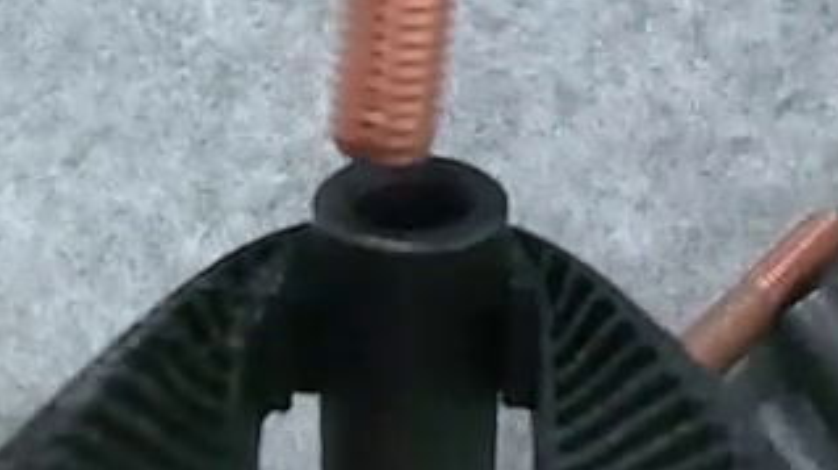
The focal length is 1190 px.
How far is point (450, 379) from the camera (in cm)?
12.0
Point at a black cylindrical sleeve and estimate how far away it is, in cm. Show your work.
Position in the image: (408, 413)
Opposite edges: (306, 350), (508, 350)
Apparent size = 508 - 306 = 202 px
Actual size: about 2.1 cm
Depth = focal length * actual size / apparent size = 1190 * 2.1 / 202 = 12.4 cm
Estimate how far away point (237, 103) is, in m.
0.26
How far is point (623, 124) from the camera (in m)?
0.24
